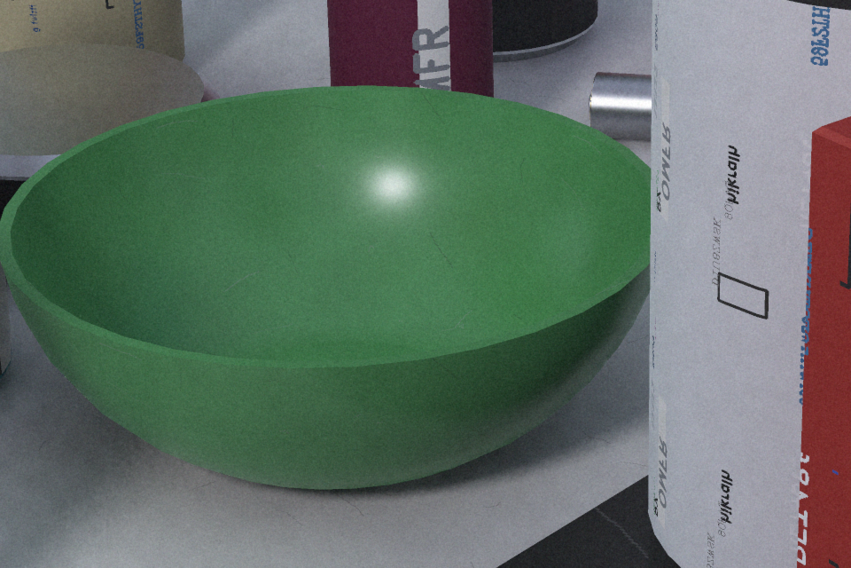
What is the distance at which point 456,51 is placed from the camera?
2.486 feet

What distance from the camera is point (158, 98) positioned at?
2.438 ft

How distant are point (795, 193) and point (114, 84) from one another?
323 mm

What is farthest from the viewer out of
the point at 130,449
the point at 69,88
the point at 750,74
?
the point at 69,88

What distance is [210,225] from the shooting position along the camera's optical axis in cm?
69.5

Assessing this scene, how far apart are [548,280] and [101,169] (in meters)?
0.11

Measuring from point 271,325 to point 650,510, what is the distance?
7.02 inches

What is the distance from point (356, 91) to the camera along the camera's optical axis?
2.299 ft

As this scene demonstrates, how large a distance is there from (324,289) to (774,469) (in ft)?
0.74

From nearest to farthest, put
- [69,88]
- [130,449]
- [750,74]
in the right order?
[750,74] < [130,449] < [69,88]

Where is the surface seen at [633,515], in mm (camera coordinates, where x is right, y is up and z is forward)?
(45, -50, 613)

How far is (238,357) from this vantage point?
677 mm

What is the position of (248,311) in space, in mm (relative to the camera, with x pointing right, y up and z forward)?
(-43, -7, 690)

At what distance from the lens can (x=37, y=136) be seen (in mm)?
723

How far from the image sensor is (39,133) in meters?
0.72

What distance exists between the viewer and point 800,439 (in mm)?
485

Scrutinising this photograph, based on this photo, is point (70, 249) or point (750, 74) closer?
point (750, 74)

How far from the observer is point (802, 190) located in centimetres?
46.5

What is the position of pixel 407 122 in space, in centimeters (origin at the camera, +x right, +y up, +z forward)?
(-0.4, 4.0, 70.1)

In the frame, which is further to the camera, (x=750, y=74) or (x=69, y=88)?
(x=69, y=88)

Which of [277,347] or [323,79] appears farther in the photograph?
[323,79]

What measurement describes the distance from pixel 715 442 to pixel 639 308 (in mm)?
125
